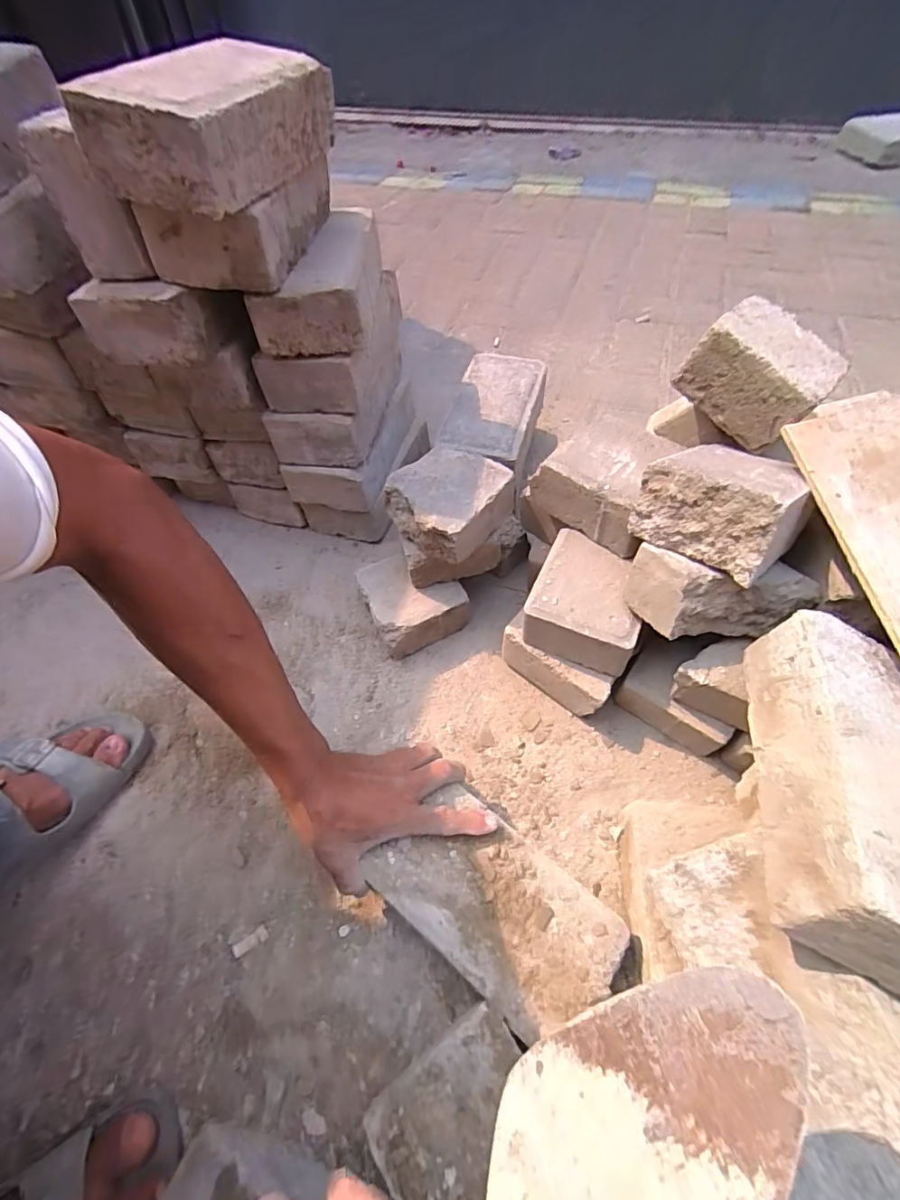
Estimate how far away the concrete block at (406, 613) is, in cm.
61.4
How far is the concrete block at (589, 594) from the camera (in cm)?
51.7
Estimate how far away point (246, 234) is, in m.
0.456
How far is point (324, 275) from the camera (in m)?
0.501
